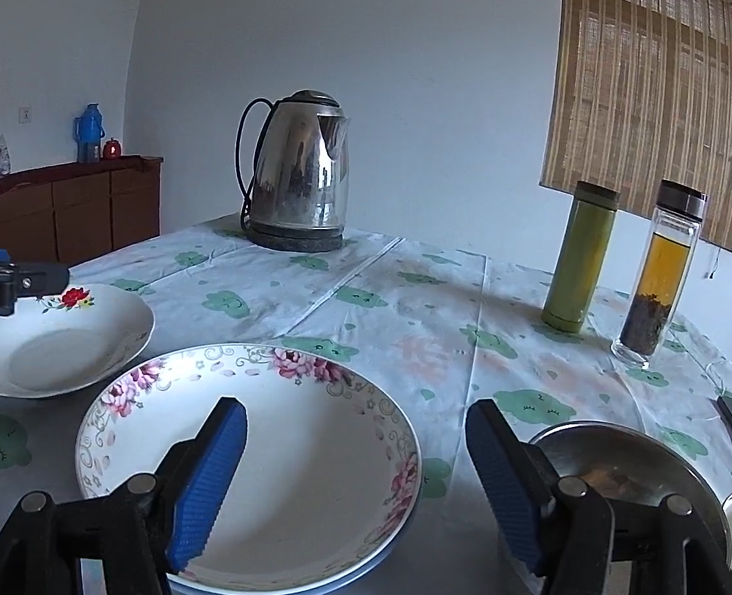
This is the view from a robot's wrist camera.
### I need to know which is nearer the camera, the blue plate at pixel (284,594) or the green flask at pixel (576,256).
blue plate

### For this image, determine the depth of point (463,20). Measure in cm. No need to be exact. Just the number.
144

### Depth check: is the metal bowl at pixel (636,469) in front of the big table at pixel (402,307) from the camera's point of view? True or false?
True

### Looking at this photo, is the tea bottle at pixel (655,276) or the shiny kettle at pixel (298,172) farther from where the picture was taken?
shiny kettle

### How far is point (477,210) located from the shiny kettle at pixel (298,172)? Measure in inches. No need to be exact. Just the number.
52

